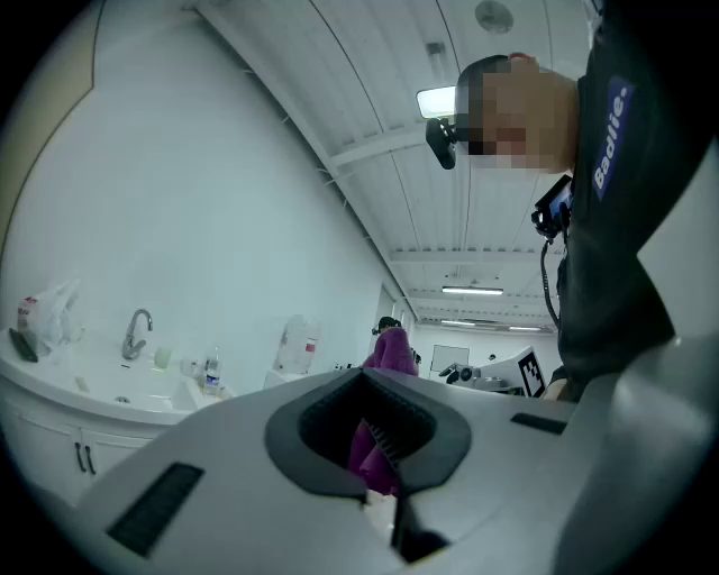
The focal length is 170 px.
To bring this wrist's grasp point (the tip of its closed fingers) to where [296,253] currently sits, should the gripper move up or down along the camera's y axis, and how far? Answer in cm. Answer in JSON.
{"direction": "up", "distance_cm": 35.5}

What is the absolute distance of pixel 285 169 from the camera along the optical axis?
4.096 feet

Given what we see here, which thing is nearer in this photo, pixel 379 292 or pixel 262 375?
pixel 262 375

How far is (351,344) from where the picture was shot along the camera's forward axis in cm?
233.5

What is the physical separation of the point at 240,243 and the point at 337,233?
1177 mm

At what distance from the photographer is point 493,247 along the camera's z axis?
90.84 inches

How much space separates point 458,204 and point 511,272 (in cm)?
202.1

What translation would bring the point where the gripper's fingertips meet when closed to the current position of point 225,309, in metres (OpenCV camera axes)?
(-0.885, 0.094, 0.816)

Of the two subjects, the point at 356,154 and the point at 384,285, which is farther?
the point at 384,285

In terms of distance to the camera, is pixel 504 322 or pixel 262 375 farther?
pixel 504 322

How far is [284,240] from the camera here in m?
1.332

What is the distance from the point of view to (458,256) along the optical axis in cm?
256.8

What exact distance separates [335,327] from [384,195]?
1.771m

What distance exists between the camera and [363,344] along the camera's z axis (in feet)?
8.815

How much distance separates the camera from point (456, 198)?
1.771 m

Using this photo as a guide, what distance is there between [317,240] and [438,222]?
1707 millimetres

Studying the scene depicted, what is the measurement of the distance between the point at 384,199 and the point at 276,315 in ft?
6.141

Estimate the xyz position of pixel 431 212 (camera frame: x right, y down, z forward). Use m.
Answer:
(0.962, -1.001, 2.086)

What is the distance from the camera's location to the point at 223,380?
0.866 metres

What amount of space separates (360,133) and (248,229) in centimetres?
138.2

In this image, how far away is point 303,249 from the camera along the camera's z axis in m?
1.533

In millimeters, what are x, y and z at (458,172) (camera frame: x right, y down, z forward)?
(1055, -1233, 1470)

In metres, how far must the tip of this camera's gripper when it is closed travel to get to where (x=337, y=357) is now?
2.135

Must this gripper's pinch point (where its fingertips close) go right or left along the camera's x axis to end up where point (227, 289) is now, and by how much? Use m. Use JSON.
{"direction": "left", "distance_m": 0.873}

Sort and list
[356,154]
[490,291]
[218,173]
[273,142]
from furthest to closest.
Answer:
1. [490,291]
2. [356,154]
3. [273,142]
4. [218,173]

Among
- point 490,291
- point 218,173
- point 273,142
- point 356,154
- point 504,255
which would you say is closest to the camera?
point 218,173

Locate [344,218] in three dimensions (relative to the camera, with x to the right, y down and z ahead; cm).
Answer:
(-21.0, -88.4, 209.4)
